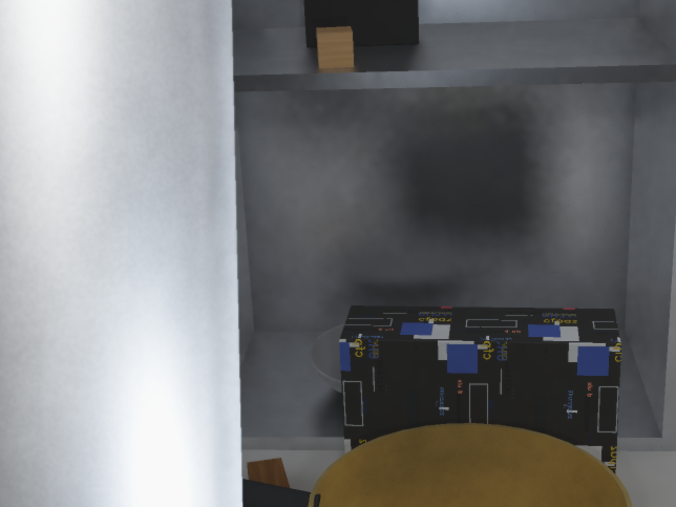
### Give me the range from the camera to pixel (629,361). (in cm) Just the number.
111.2

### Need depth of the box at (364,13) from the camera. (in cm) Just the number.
98.3

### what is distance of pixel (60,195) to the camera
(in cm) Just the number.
21.1

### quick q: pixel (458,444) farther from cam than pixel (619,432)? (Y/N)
N.

